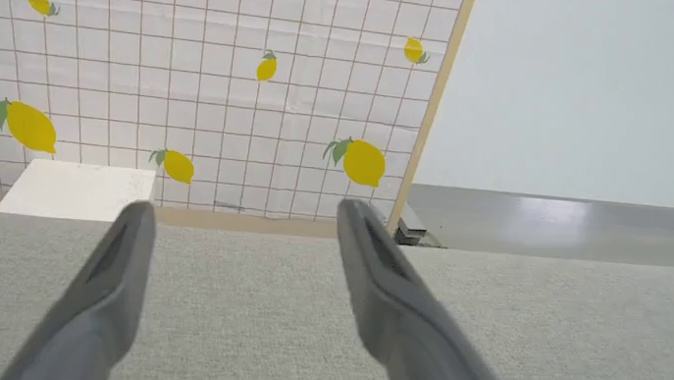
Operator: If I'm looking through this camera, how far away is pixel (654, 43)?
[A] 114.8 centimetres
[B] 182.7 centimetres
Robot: [A] 114.8 centimetres
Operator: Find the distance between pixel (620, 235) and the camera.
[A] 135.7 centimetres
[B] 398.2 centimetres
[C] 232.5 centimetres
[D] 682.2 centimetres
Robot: [A] 135.7 centimetres
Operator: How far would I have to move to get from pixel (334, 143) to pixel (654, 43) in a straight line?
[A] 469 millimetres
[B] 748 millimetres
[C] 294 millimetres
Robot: [B] 748 millimetres
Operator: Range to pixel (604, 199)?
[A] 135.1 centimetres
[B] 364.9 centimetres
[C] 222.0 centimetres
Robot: [A] 135.1 centimetres
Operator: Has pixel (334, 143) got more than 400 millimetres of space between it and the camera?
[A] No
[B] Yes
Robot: [B] Yes
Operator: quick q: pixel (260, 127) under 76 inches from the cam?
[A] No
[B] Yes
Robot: [B] Yes
